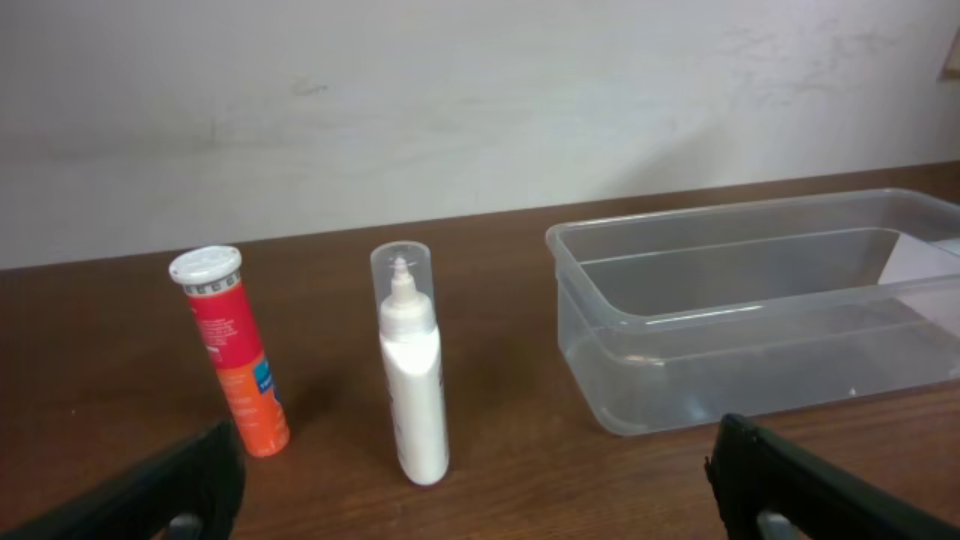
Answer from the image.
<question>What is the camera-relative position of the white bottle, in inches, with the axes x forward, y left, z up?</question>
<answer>(9.4, 1.4, -1.0)</answer>
